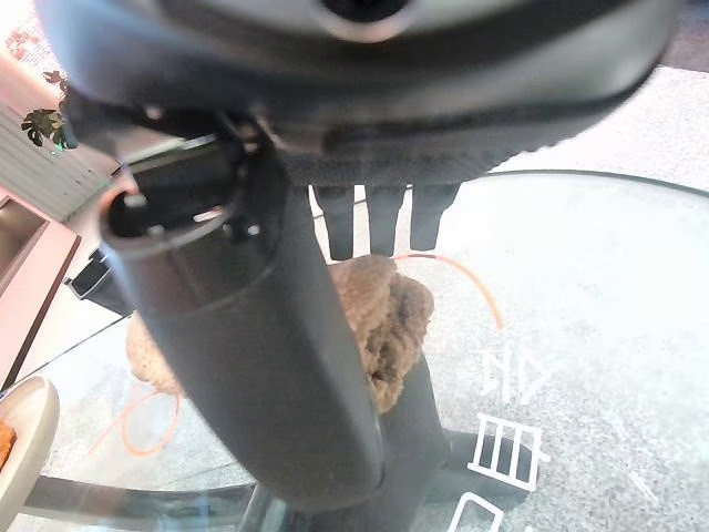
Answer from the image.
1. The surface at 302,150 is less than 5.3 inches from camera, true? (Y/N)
Y
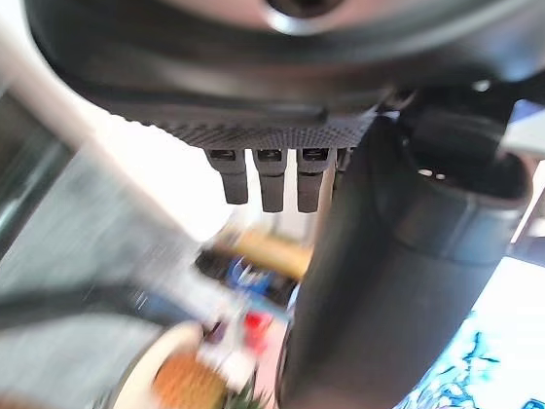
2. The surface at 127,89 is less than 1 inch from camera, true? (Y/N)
N
